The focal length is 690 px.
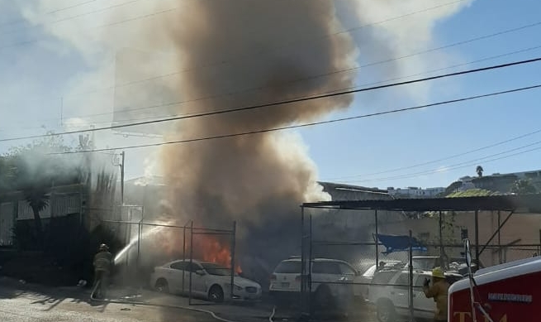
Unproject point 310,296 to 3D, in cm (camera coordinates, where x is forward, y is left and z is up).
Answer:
(1632, -96, -322)

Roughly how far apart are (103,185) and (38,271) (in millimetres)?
5440

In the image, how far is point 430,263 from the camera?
17.4 metres

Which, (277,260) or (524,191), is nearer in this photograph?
(277,260)

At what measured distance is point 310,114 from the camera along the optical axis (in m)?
27.2

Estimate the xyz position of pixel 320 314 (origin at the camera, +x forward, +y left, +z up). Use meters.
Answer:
(17.21, -1.25, -3.84)

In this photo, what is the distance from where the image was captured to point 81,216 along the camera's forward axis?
26.6 meters

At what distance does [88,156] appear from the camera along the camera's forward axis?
31.9 m

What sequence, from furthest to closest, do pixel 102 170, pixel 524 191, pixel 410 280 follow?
pixel 524 191 > pixel 102 170 > pixel 410 280

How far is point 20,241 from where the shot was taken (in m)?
30.6

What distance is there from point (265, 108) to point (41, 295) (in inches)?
455

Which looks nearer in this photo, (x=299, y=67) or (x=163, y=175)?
(x=299, y=67)

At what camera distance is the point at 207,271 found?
2138cm

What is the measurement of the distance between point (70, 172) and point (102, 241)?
6603mm

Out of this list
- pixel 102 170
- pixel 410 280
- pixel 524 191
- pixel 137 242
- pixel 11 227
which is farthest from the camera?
pixel 524 191

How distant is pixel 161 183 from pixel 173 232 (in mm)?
5240

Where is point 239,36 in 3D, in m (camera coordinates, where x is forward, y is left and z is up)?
(27.32, 1.19, 4.88)

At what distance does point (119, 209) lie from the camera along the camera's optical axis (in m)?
28.3

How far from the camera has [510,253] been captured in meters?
29.5

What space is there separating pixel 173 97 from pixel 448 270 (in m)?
16.6

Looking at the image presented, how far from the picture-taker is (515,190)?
162ft

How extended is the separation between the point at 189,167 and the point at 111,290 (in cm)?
824

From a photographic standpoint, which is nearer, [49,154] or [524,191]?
[49,154]
